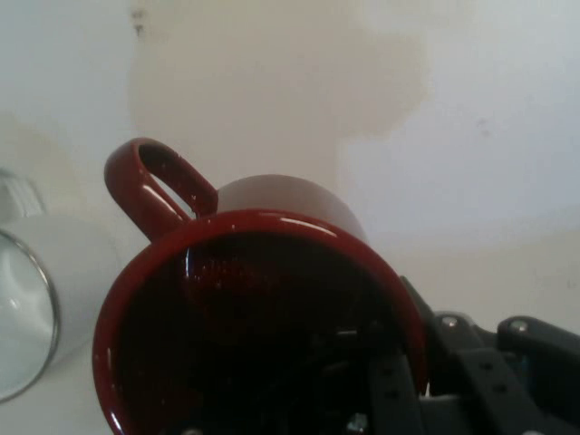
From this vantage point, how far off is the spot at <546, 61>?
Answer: I'd estimate 28.6 centimetres.
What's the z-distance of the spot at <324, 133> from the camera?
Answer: Approximately 30.2 centimetres.
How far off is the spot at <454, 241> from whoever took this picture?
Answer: About 30.0 centimetres.
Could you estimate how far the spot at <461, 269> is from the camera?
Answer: Approximately 30.2 centimetres.
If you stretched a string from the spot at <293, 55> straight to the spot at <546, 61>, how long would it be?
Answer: 13.2 centimetres
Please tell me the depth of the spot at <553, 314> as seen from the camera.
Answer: The spot at <553, 314> sits about 29.9 centimetres away.
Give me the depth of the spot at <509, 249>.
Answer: Somewhere near 29.8 centimetres.
